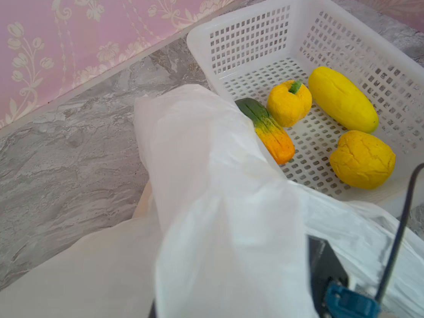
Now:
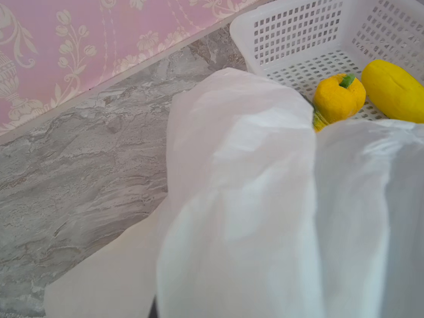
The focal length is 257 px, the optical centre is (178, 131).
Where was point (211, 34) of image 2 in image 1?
[171, 44]
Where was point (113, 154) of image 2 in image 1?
[75, 168]
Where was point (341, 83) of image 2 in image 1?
[290, 89]
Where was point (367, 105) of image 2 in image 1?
[314, 108]
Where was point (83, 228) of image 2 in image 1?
[44, 249]
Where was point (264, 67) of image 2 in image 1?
[221, 75]
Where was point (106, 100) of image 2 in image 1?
[66, 114]
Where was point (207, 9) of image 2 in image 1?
[166, 20]
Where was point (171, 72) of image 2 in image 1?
[132, 82]
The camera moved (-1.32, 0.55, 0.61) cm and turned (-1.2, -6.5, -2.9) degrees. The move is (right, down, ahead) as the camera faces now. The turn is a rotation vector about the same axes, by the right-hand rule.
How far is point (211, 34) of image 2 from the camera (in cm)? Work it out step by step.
Match in image 1: (171, 44)
Lens distortion: small, but non-square pixels can throw off triangulation
Estimated depth ≈ 56.6 cm
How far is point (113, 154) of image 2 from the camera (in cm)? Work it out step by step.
Match in image 1: (75, 168)
Lens distortion: small
Corrected for the turn = (75, 168) rotated by (1.2, 6.5, 2.9) degrees = (106, 157)
Shift in x = 106 - 113 = -7 px, too small to triangulate
Estimated depth ≈ 44.0 cm
